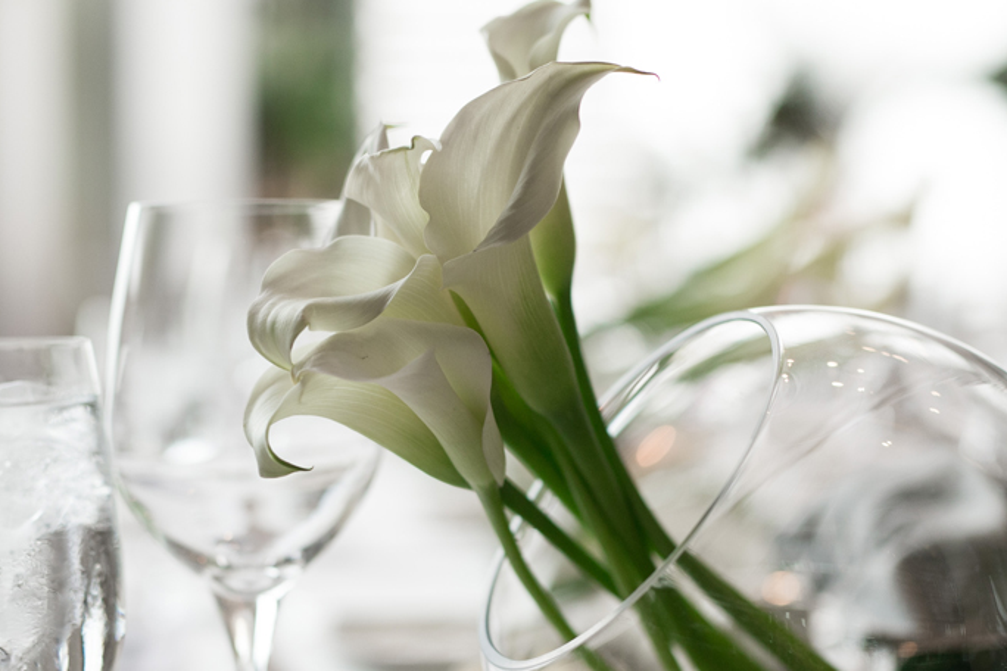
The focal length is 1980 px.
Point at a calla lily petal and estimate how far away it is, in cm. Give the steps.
Location: (504, 159)
Opposite edges: (432, 250), (580, 64)
Size in pixels = sqrt((580 - 432)^2 + (250 - 64)^2) = 238 px
Real size ≈ 7.0 cm
Depth = focal length * real size / size in pixels = 1980 * 7.0 / 238 = 58.2 cm
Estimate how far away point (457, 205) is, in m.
0.59
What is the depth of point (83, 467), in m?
0.69
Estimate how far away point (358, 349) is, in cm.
58.0
